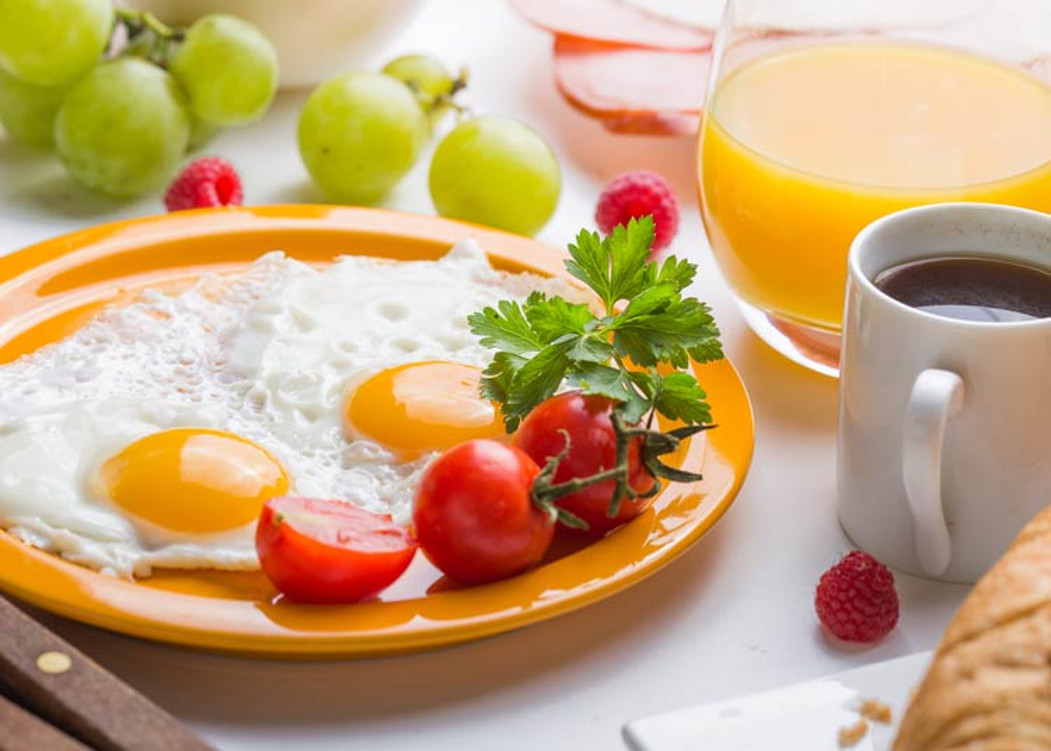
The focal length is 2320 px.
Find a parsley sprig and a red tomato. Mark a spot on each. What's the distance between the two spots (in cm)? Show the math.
Parsley sprig: pixel (608, 348), depth ≈ 48.7 cm
Red tomato: pixel (330, 549), depth ≈ 44.7 cm
Offset across the image ≈ 6.8 cm
Depth offset = 48.7 − 44.7 = 4.0 cm
Distance = √(offset across the image² + depth offset²) = √(6.8² + 4.0²) = 7.9 cm
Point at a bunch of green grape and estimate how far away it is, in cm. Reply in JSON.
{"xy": [400, 131], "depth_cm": 62.5}
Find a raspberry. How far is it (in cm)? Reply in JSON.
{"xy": [858, 598], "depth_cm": 46.5}
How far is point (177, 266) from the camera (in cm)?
57.7
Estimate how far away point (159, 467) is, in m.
0.477
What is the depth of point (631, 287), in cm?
49.8
